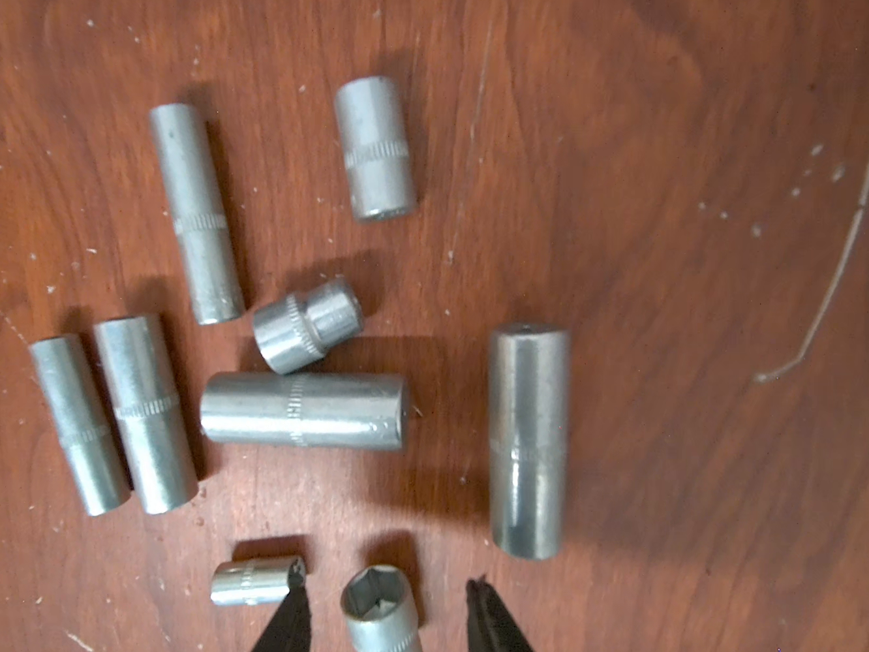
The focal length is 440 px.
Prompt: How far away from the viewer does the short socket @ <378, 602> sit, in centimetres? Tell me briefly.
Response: Seen from the camera, the short socket @ <378, 602> lies at a depth of 10.7 cm.

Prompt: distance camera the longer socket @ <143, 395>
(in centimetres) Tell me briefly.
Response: Seen from the camera, the longer socket @ <143, 395> lies at a depth of 10.8 cm.

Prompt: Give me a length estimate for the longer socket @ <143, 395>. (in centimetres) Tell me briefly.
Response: Taking its longest dimension, the longer socket @ <143, 395> measures about 4.6 cm.

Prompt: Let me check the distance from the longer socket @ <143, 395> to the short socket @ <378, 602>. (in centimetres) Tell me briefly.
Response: The Euclidean distance from the longer socket @ <143, 395> to the short socket @ <378, 602> measures 7.4 cm.

